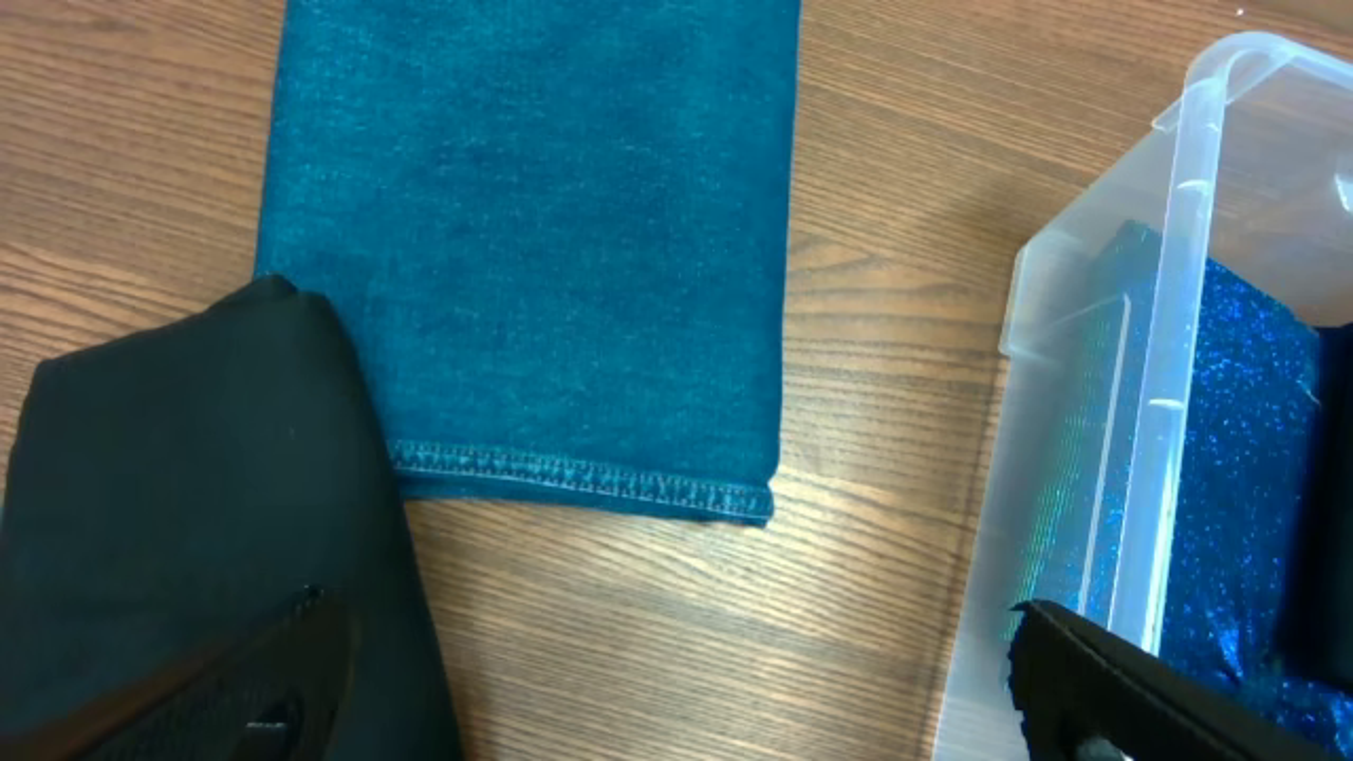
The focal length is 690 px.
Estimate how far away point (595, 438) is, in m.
0.268
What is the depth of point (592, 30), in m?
0.300
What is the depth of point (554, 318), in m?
0.273
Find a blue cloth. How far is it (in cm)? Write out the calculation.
Pixel: (529, 189)
Opposite edges: (261, 239), (784, 262)
Size in pixels = √((784 - 261)² + (262 - 239)²) = 524 px
True size ≈ 21.8 cm
Distance = focal length · true size / size in pixels = 690 · 21.8 / 524 = 28.7 cm
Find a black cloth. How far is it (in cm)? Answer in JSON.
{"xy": [204, 497], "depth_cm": 23.0}
